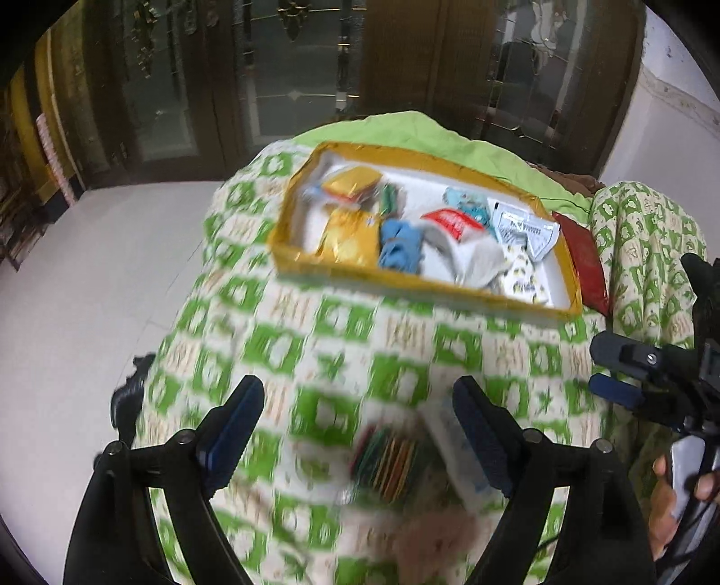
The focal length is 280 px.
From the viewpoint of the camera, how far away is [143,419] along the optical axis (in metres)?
0.172

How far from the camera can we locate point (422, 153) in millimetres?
293

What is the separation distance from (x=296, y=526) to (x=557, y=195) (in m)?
0.539

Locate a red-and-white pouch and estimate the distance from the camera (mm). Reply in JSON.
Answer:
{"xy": [454, 222], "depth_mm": 235}

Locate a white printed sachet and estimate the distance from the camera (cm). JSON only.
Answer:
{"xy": [524, 229], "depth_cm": 27.4}

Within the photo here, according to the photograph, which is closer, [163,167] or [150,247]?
[150,247]

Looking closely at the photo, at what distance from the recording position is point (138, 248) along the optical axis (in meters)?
0.890

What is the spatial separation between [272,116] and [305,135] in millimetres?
817

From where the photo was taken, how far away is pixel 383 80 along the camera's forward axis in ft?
2.383

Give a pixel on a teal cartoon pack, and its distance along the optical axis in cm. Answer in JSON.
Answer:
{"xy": [468, 202], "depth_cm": 29.0}

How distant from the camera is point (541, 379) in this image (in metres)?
0.207

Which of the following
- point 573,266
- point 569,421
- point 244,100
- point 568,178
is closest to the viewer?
point 569,421

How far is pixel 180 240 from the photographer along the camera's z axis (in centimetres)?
92.6

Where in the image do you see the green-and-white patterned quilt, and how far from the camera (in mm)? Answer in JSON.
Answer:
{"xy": [279, 346], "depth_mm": 204}

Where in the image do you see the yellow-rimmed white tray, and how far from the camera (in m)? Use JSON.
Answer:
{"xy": [405, 292], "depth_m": 0.218}

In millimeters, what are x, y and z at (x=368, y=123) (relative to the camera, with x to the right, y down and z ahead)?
(14, -274, 358)

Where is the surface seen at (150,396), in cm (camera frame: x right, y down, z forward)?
(-18.1, 8.1, 18.0)

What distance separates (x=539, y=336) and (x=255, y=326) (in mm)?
265

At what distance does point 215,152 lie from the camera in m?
1.052

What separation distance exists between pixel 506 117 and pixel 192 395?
44.74 inches

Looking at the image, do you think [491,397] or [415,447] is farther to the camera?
[491,397]

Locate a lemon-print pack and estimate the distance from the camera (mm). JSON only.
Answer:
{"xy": [524, 274], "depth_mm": 238}

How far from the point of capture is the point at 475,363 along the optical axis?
0.211m
